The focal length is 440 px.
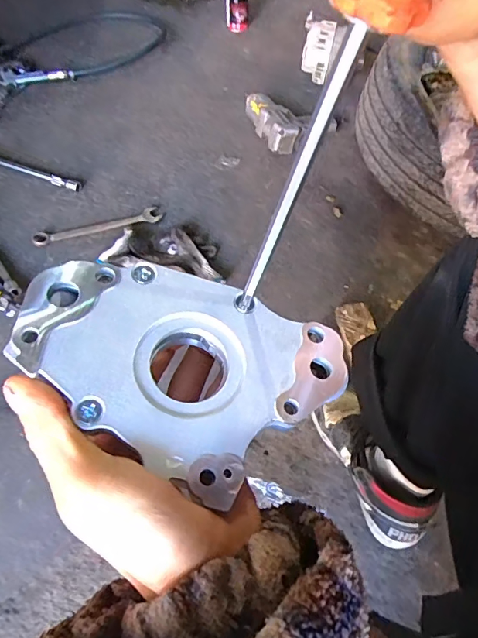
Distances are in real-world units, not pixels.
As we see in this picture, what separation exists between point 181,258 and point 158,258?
0.146 feet

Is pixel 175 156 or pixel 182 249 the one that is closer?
pixel 182 249

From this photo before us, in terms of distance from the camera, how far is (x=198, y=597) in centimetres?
15.5

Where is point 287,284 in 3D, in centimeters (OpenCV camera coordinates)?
(9.7, -6.9, 87.9)

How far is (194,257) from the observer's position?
824 millimetres

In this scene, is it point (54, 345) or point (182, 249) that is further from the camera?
point (182, 249)

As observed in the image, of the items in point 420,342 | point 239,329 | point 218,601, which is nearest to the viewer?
point 218,601

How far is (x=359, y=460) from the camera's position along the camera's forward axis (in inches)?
23.79

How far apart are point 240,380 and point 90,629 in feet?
0.387

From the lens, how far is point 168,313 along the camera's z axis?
0.220 meters

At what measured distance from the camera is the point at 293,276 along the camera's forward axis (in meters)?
0.893

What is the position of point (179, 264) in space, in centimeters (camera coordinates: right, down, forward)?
(-11.0, -10.2, 81.3)

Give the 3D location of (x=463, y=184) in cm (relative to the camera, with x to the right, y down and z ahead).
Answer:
(10.7, -6.4, 20.8)

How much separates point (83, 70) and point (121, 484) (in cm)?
130.3

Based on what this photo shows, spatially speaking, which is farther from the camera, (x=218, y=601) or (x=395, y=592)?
(x=395, y=592)

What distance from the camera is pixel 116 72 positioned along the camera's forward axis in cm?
119.9

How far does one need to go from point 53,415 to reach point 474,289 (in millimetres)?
285

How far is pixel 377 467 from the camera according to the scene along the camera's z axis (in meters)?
0.597

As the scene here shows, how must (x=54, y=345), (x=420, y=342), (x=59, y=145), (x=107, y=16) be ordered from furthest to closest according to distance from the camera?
(x=107, y=16) → (x=59, y=145) → (x=420, y=342) → (x=54, y=345)

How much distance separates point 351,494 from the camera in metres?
0.697

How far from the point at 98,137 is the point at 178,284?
95.5 centimetres

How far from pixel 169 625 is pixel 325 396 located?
0.115 m

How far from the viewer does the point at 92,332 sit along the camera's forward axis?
0.205m
